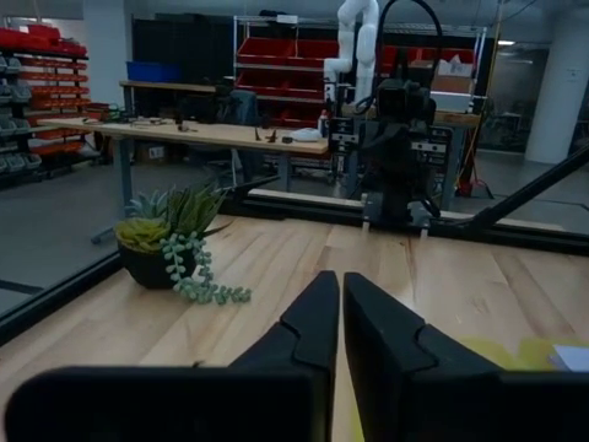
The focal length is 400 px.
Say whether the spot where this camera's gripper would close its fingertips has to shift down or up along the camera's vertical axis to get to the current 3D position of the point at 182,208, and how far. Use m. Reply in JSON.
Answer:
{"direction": "up", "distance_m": 0.036}

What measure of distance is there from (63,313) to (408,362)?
468 mm

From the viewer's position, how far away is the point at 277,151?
2072 mm

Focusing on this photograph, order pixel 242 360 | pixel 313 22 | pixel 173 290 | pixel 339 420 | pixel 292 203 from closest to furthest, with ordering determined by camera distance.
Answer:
pixel 242 360 → pixel 339 420 → pixel 173 290 → pixel 292 203 → pixel 313 22

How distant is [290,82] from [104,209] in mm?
1990

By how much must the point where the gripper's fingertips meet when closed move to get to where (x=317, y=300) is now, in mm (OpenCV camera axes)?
(-9, -3, -24)

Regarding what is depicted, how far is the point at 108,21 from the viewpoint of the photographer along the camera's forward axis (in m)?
4.063

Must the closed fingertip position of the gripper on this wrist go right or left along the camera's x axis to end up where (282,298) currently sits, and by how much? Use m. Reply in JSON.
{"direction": "left", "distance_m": 0.028}

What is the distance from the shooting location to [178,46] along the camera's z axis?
404.2cm

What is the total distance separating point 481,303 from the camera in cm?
50.7

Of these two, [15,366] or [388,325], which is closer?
[388,325]

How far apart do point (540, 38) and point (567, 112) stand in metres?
0.838

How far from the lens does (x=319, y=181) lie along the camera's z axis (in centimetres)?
366.6

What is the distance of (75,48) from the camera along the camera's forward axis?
152.36 inches

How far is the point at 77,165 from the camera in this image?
413.4cm

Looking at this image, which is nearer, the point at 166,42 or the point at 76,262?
the point at 76,262

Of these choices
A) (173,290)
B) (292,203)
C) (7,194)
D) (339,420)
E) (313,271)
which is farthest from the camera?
(7,194)

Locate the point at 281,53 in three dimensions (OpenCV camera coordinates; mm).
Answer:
(-120, -1599, 3810)

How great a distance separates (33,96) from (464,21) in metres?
4.209

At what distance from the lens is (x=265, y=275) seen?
0.545m

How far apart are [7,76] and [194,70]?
5.147 ft

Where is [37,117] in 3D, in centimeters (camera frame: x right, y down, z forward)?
(-229.1, -92.4, 361.3)

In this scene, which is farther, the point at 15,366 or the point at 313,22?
the point at 313,22

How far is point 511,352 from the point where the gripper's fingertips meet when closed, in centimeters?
36.9

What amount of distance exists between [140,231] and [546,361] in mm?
456

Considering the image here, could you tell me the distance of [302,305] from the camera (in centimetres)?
8.3

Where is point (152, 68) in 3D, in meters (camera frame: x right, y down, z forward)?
(-1.261, -1.363, 3.593)
